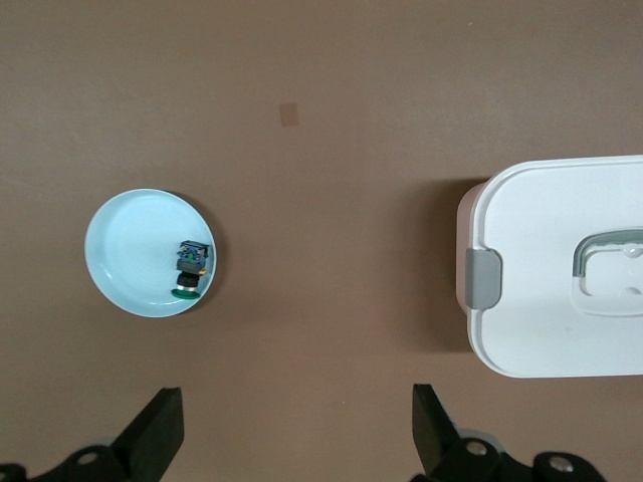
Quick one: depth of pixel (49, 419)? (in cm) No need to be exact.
Somewhere near 61 cm.
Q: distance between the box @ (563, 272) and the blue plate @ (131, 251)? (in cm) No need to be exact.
That's roughly 55 cm.
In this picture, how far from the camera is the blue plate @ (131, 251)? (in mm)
Around 559 mm.
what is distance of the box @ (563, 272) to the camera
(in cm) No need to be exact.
Its depth is about 40 cm.
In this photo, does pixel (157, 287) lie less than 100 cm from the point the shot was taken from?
yes
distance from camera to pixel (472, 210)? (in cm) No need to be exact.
Approximately 40 cm.
